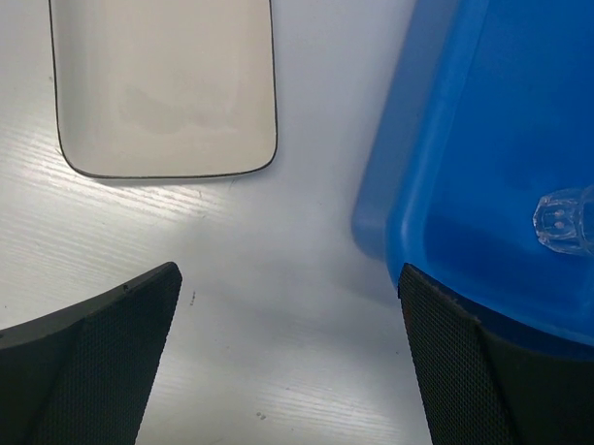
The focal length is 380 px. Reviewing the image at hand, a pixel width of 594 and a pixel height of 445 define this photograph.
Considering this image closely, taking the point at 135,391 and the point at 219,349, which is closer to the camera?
the point at 135,391

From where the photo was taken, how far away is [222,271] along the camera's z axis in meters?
0.316

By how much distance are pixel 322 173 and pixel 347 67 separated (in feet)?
0.328

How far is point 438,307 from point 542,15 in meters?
0.446

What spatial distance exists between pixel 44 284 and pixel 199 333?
0.120 meters

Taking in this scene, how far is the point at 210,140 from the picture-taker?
30.7 centimetres

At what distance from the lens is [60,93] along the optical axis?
27.5 cm

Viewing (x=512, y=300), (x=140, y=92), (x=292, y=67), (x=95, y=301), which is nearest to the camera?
(x=95, y=301)

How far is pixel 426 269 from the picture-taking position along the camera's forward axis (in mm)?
207

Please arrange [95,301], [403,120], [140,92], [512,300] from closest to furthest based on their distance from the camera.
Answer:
1. [95,301]
2. [403,120]
3. [140,92]
4. [512,300]

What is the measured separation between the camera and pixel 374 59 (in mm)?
352

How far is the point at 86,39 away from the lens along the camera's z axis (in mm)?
290

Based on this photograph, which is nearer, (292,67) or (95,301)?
(95,301)

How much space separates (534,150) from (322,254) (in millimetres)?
260

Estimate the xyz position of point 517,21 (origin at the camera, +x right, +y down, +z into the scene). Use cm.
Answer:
(23.1, -21.0, 39.4)

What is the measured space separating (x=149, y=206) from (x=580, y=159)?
0.452 meters

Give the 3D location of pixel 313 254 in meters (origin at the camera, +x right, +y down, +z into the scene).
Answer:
(0.015, 0.028, 0.336)

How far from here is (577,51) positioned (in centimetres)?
41.5

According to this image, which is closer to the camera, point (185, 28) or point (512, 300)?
point (185, 28)

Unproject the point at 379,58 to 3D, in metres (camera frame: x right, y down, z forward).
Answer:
(0.077, -0.153, 0.354)

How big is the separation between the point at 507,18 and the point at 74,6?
0.401 meters

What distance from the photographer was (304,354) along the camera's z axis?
33.4cm

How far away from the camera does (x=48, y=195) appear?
11.16 inches
